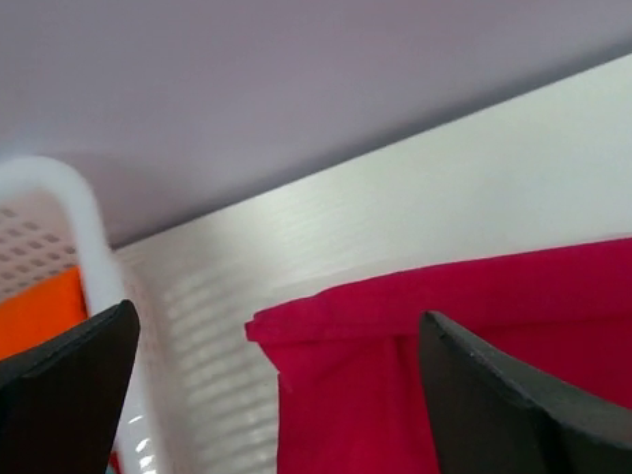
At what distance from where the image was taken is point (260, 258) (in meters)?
0.309

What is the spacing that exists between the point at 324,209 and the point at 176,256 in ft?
0.309

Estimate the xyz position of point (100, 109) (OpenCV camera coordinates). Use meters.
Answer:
(-0.089, -0.052, 0.218)

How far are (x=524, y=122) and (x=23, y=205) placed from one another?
254 millimetres

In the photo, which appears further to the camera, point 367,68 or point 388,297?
point 388,297

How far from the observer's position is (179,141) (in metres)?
0.258

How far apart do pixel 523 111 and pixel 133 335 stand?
0.789 feet

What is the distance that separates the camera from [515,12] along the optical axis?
0.243m

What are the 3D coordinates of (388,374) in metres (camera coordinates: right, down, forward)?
(0.037, 0.071, 0.273)

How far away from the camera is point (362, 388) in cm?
27.5

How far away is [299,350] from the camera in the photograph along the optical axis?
0.284m

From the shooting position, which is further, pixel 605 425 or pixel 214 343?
pixel 214 343

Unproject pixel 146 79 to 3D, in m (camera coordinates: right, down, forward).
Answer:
(-0.067, -0.062, 0.209)

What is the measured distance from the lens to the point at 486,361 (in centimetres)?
10.4

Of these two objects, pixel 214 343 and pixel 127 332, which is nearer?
pixel 127 332

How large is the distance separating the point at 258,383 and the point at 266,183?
0.115 meters

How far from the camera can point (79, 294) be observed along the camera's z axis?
253mm

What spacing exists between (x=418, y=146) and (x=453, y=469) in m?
0.215

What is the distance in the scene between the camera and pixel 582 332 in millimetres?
260

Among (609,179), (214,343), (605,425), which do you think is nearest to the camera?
(605,425)

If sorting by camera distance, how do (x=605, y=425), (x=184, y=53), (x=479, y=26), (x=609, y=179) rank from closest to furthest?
(x=605, y=425) → (x=184, y=53) → (x=479, y=26) → (x=609, y=179)

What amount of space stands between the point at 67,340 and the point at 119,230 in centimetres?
22.7

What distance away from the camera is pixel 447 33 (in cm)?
24.1
